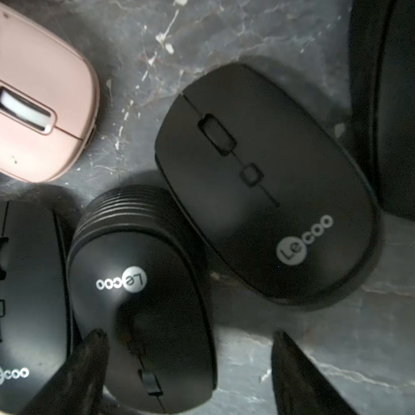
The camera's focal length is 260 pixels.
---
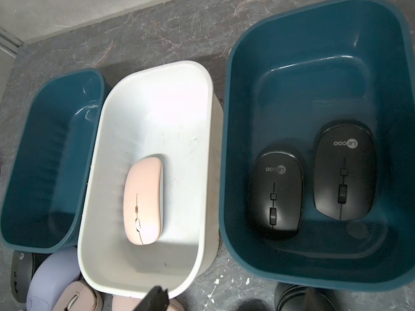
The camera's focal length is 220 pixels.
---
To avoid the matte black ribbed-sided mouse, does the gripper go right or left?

left

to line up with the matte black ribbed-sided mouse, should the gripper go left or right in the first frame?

left

